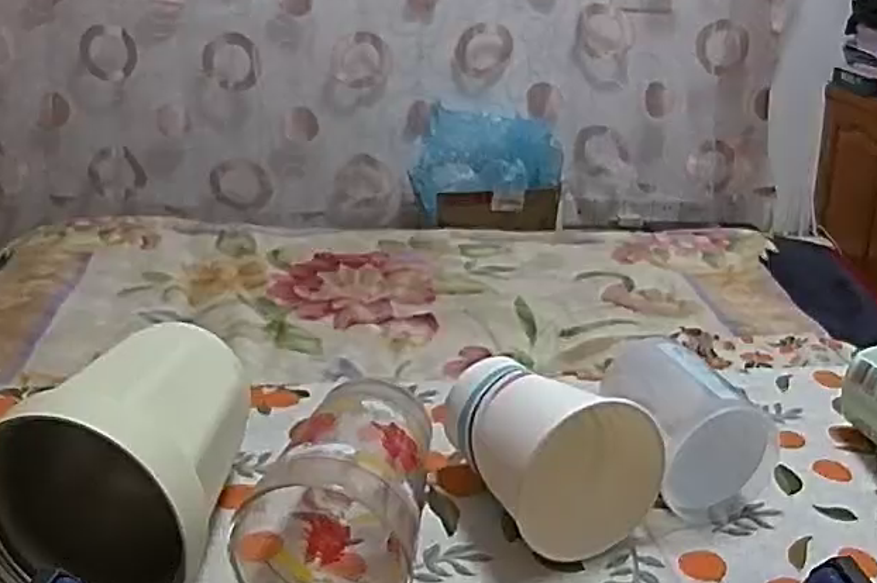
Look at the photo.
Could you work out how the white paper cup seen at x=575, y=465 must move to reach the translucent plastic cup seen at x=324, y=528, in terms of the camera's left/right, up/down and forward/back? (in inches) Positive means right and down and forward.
[-3.7, 0.8, -0.9]
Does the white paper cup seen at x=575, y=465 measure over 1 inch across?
Yes
